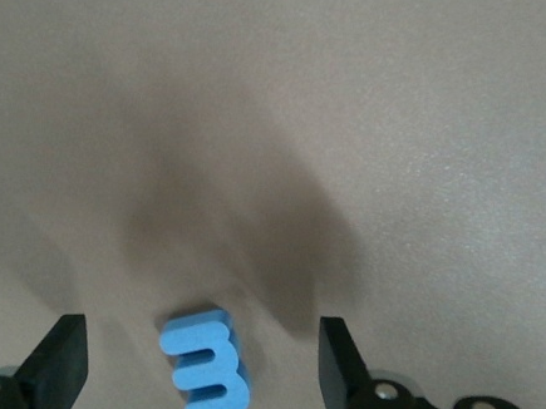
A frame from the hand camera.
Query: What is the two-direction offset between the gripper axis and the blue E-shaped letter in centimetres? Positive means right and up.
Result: (0.1, -0.2)
